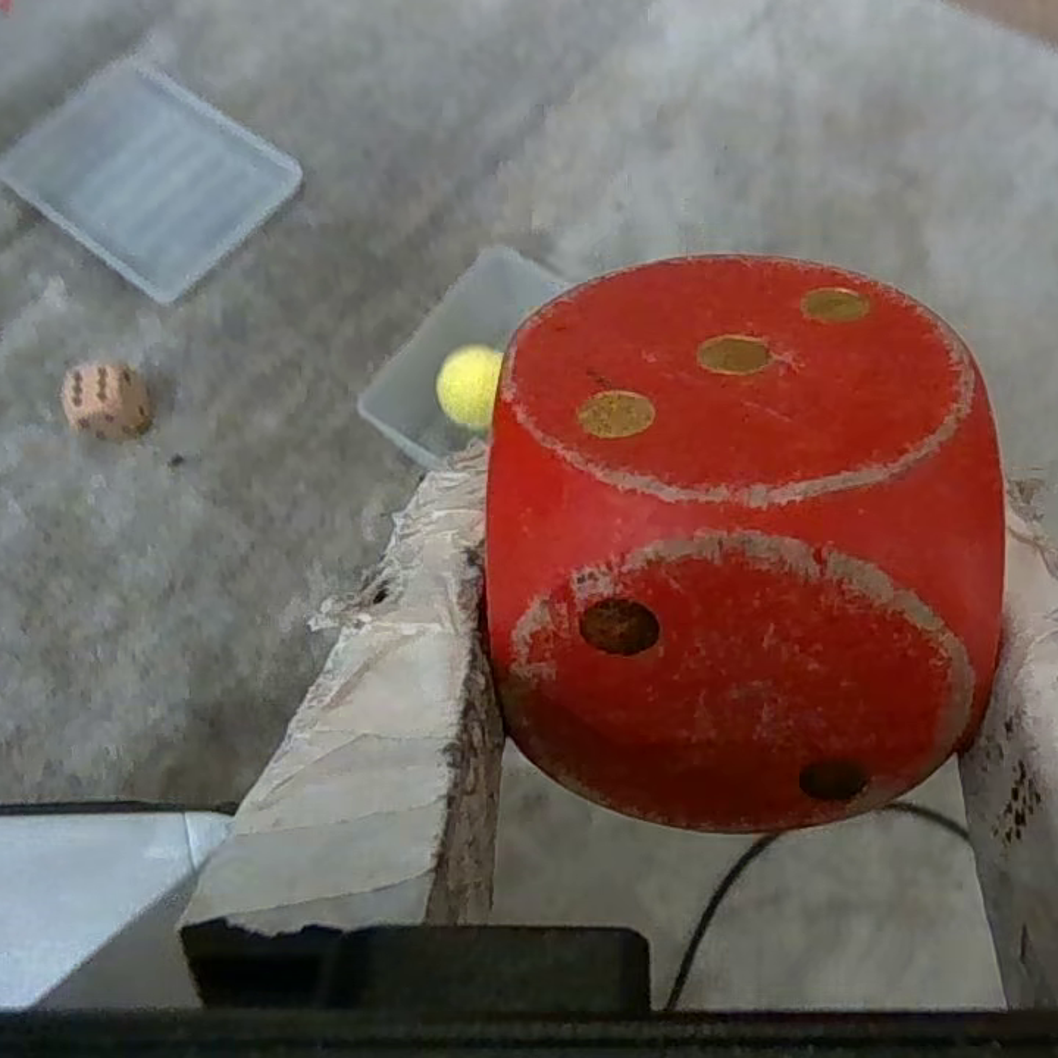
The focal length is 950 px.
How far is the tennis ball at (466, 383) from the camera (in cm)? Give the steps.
Actual size ~ 6.5 cm
Edges: (459, 424), (474, 344)
Size in pixels = sqrt((474 - 459)**2 + (424 - 344)**2) = 81 px
Depth = focal length * actual size / size in pixels = 950 * 6.5 / 81 = 76.2 cm
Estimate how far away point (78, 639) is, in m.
0.76
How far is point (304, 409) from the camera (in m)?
0.82
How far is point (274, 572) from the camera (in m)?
0.77
